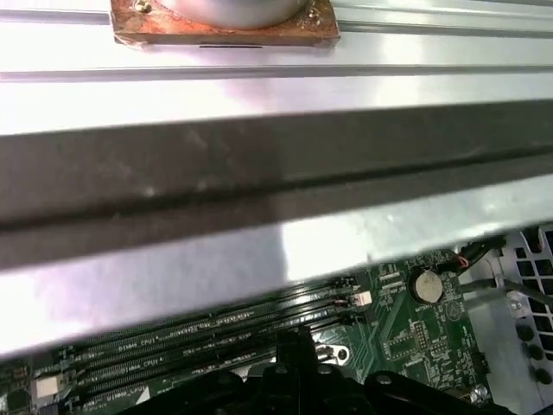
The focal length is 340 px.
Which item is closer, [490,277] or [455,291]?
[455,291]

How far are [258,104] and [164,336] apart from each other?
0.156m

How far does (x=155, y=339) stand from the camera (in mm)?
163

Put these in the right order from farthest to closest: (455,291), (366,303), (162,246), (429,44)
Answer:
(429,44) → (455,291) → (366,303) → (162,246)

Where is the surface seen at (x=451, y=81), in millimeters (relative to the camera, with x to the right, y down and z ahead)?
(150, -110, 288)

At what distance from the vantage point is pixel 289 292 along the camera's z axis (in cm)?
18.6

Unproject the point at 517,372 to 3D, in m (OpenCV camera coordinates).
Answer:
(0.172, 0.114, 0.241)

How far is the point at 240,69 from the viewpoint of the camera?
0.770ft

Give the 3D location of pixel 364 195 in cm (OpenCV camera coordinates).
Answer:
(1.0, -0.2, 4.0)

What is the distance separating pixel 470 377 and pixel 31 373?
24.0cm

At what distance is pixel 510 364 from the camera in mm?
241

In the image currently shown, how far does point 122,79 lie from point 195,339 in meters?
0.159

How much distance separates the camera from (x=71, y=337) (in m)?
0.029

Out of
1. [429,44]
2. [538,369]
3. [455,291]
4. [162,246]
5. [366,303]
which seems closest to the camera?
[162,246]

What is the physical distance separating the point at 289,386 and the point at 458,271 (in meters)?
0.164

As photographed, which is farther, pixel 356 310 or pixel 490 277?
pixel 490 277

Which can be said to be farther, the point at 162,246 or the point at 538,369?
the point at 538,369

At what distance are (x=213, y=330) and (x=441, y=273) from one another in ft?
0.490

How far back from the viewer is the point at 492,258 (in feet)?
0.859

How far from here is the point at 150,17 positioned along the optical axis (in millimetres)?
212

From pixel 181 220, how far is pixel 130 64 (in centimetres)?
21.6

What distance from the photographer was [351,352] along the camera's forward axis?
192 mm

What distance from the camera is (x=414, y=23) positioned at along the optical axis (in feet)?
0.954
